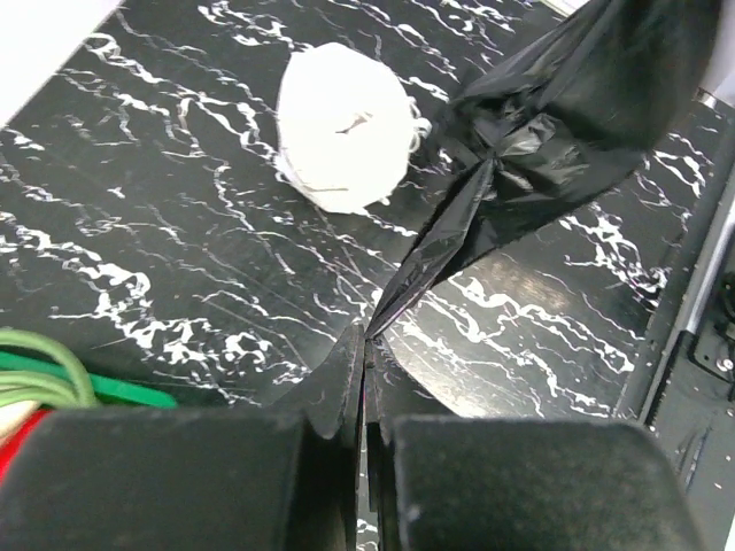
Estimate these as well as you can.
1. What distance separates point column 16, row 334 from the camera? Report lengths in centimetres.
33.2
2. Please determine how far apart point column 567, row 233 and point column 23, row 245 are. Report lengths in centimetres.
57.5
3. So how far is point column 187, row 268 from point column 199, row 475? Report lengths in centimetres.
44.5
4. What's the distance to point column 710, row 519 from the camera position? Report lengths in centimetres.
2.9
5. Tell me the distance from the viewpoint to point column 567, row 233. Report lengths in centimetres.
52.1
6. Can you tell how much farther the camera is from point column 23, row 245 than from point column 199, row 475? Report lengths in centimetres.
39.3
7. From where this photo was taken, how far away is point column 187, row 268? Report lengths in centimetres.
44.7
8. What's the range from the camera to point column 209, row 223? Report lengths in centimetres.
46.0
